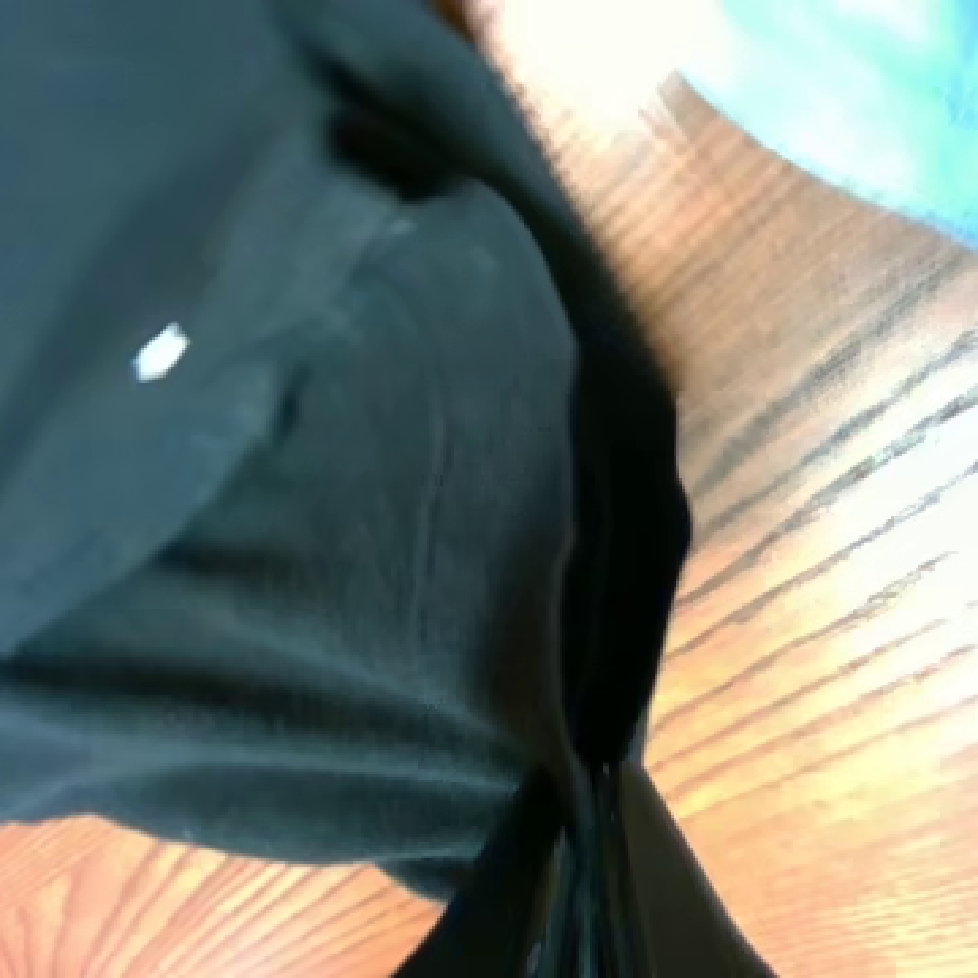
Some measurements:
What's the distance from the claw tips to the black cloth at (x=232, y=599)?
0.119 meters.

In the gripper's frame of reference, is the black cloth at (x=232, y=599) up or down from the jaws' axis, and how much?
Down 0.029 meters.

